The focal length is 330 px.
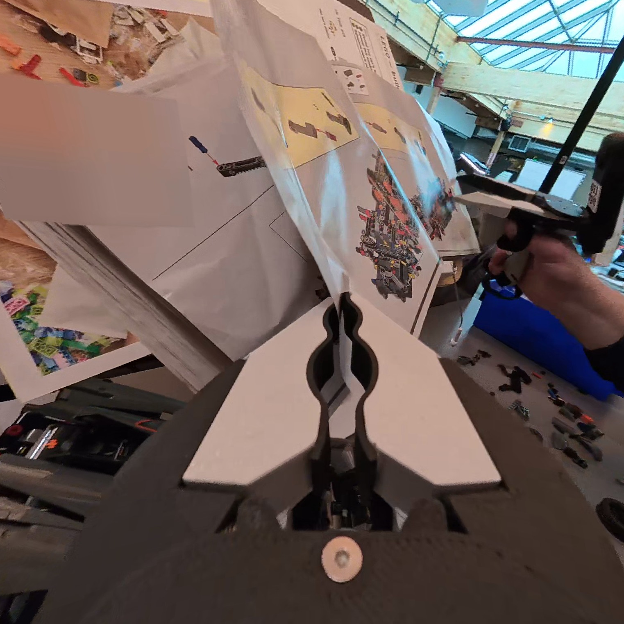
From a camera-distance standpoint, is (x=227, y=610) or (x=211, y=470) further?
(x=211, y=470)

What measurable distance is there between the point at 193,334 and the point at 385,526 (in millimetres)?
196

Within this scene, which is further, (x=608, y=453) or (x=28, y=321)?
(x=608, y=453)

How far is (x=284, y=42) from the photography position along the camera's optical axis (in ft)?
0.62

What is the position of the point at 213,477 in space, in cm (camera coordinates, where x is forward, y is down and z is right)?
(6.5, 3.3, -1.9)

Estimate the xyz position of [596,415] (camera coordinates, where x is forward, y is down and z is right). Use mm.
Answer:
(487, 172, 469)

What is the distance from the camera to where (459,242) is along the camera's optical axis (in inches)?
15.30

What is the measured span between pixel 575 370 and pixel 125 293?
694mm

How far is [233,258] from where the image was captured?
192 millimetres

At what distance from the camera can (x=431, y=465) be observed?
0.06m

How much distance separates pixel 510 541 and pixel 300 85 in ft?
0.71

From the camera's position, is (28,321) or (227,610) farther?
(28,321)

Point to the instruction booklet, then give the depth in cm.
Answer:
(223, 243), 19.2 cm

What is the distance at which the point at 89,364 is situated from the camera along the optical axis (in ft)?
0.55

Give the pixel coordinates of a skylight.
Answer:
(615, 35)

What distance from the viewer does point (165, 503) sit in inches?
2.41

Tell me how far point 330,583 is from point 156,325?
16.2 cm

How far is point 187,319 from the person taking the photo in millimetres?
186

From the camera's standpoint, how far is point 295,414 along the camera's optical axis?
0.08 metres
